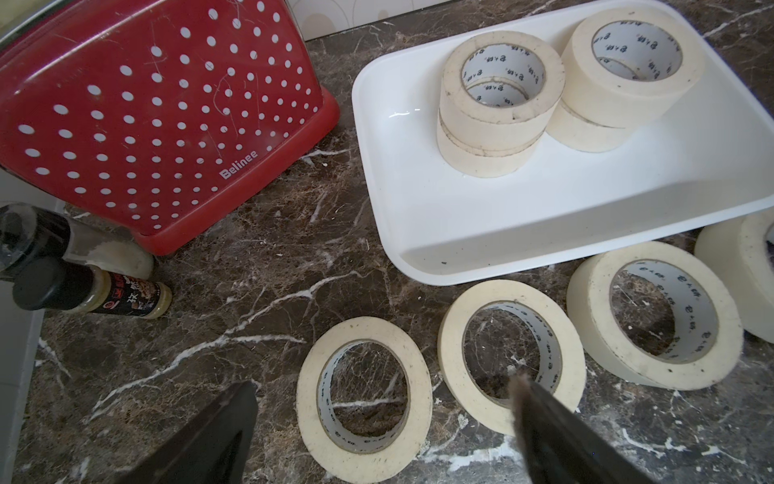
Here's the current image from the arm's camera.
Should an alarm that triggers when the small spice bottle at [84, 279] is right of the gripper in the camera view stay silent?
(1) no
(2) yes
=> 2
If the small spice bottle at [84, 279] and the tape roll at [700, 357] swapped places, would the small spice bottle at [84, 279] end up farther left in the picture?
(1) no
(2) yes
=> 1
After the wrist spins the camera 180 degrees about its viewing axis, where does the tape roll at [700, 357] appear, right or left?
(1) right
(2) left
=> 2
